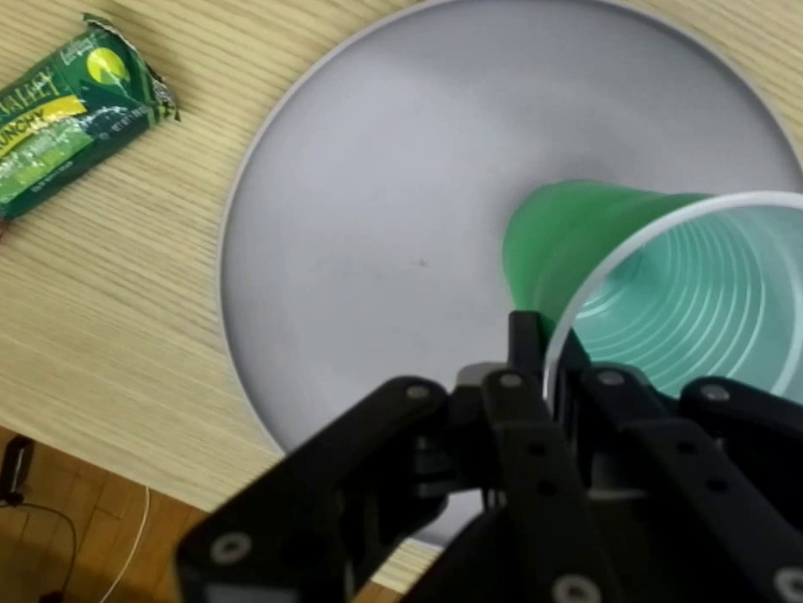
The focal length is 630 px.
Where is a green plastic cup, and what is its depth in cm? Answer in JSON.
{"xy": [741, 286], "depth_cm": 19.1}
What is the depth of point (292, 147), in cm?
27.4
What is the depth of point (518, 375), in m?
0.133
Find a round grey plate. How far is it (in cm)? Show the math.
Pixel: (519, 88)
Edges: (221, 312), (703, 46)
Size in pixels = √((703 − 221)² + (312 − 46)²) = 551 px
Real size ≈ 23.7 cm
Distance = focal length × real size / size in pixels = 630 × 23.7 / 551 = 27.1 cm
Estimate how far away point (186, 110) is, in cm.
28.0
